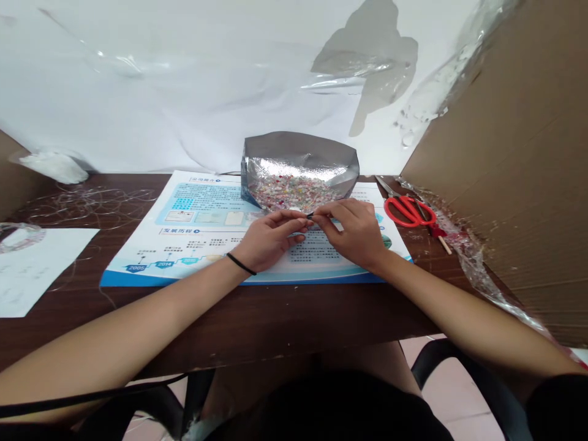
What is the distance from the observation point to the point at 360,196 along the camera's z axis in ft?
1.300

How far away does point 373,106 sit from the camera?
1.007 ft

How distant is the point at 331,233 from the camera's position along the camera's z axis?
0.243 metres

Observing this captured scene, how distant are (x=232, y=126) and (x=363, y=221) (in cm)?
29.1

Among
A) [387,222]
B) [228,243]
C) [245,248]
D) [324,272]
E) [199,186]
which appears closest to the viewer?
[245,248]

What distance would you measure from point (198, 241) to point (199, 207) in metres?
0.087

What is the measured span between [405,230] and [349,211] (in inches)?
7.36

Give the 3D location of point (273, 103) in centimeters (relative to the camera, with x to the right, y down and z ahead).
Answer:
(-2.9, -23.4, 29.9)

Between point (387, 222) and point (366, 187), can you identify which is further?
point (366, 187)

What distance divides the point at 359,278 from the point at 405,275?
0.212 feet

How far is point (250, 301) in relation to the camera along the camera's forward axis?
0.253 meters

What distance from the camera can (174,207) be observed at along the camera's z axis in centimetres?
35.4

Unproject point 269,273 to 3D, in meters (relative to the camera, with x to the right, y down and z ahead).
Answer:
(-0.032, 0.097, 0.272)

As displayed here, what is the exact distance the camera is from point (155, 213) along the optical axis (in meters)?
0.341

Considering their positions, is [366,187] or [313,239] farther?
[366,187]

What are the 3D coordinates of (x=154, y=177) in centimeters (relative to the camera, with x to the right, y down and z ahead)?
(-30.9, -12.8, 46.9)

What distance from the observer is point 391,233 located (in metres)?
0.331

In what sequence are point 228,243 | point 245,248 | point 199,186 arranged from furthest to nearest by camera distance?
point 199,186 > point 228,243 > point 245,248

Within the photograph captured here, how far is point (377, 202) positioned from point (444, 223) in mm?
137

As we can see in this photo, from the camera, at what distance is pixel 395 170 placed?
0.444 m

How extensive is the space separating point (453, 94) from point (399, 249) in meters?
0.324

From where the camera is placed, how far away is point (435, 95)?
0.943 ft

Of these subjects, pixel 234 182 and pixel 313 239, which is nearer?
pixel 313 239
